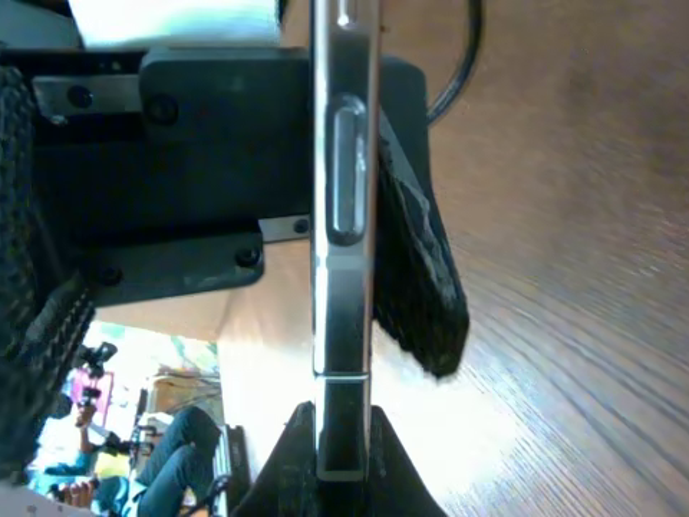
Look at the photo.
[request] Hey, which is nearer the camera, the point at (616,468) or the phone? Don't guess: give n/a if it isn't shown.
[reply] the phone
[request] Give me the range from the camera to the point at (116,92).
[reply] 10.4 cm
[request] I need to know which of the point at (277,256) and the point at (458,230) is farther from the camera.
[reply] the point at (277,256)
